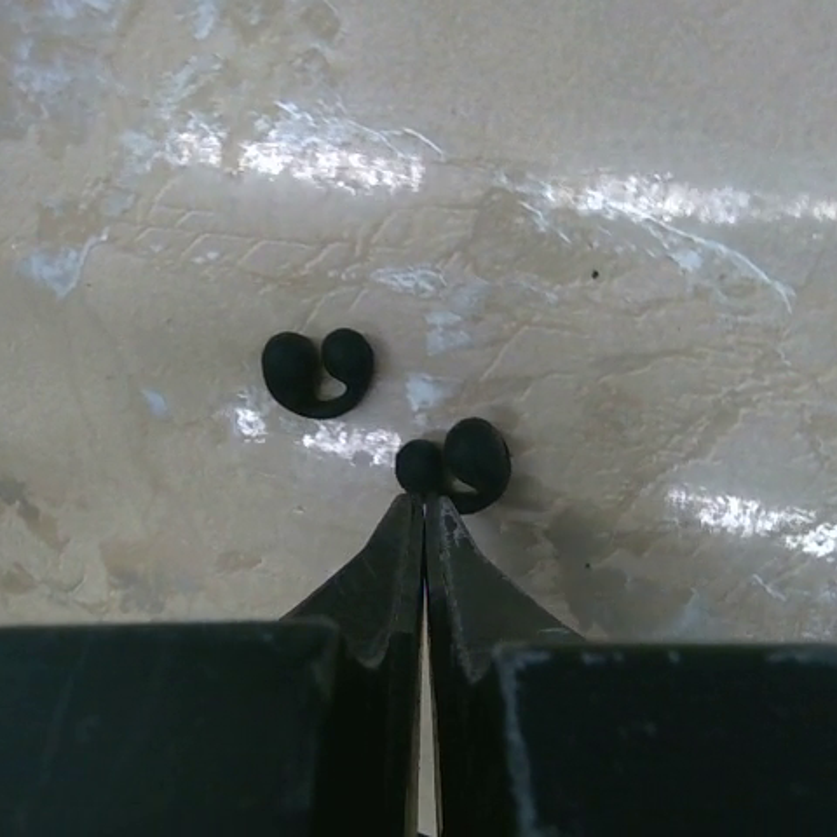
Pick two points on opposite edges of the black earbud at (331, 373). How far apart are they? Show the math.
True size ≈ 2.6 cm
Opposite edges: (264, 378), (372, 371)
Apparent size = sqrt((372 - 264)^2 + (378 - 371)^2) = 108 px
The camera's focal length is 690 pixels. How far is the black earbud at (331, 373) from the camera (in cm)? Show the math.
Distance = focal length * true size / apparent size = 690 * 2.6 / 108 = 16.6 cm
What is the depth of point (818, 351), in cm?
14.5
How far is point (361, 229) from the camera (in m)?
0.165
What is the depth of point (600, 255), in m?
0.153
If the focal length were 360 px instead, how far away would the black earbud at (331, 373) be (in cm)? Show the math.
Distance = focal length * true size / apparent size = 360 * 2.6 / 108 = 8.7 cm
